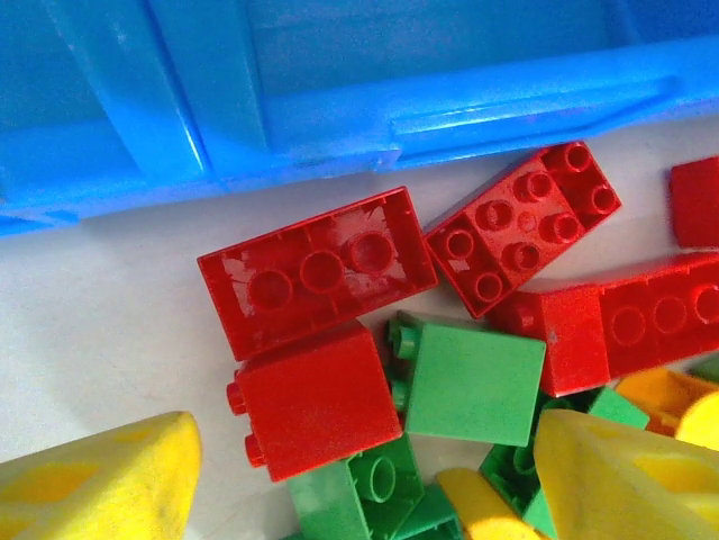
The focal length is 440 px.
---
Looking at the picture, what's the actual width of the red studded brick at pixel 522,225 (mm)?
A grasp on the red studded brick at pixel 522,225 requires a jaw opening of about 32 mm.
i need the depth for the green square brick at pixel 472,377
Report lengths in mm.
The green square brick at pixel 472,377 sits 127 mm from the camera.
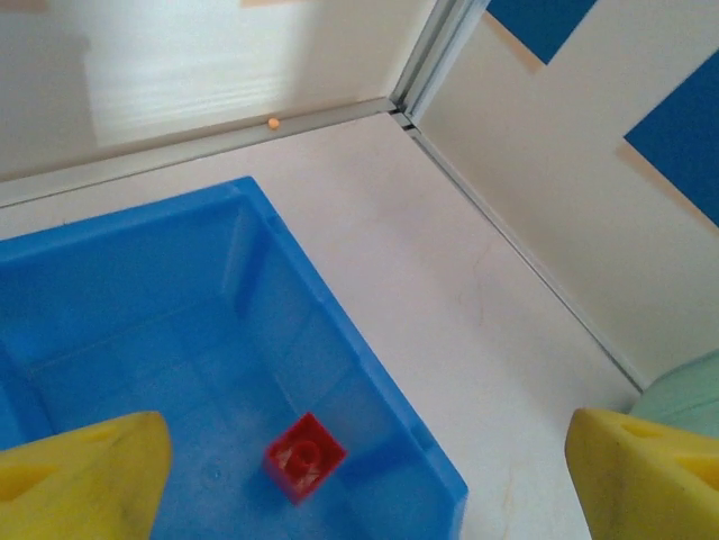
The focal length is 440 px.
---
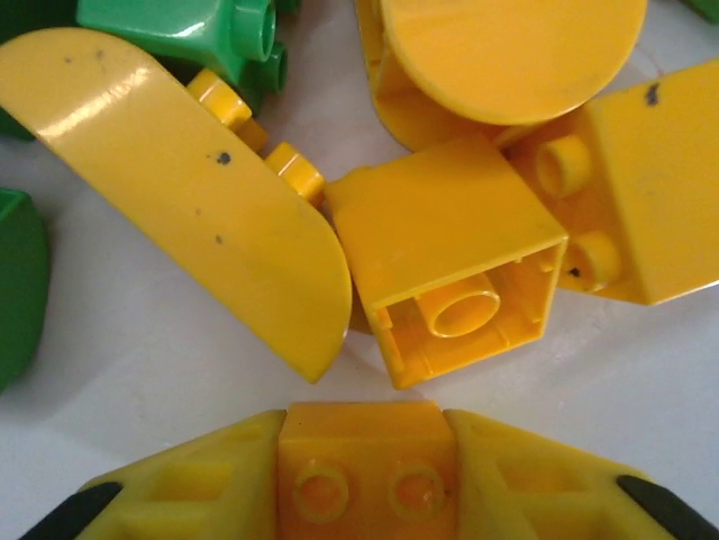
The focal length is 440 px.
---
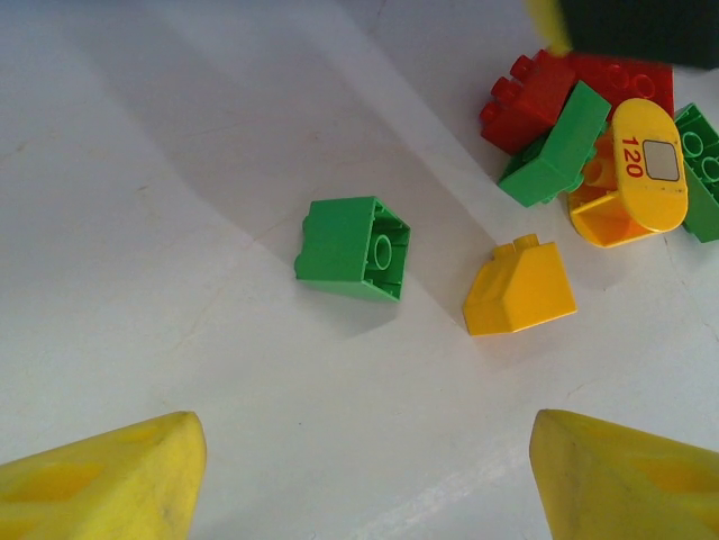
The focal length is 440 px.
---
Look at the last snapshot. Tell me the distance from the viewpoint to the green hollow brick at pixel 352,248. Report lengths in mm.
The depth of the green hollow brick at pixel 352,248 is 154 mm.
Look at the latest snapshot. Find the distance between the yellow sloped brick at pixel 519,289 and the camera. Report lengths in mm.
The z-distance from the camera to the yellow sloped brick at pixel 519,289 is 165 mm.
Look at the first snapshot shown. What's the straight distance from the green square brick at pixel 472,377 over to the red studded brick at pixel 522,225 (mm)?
The direct distance between the green square brick at pixel 472,377 and the red studded brick at pixel 522,225 works out to 51 mm.
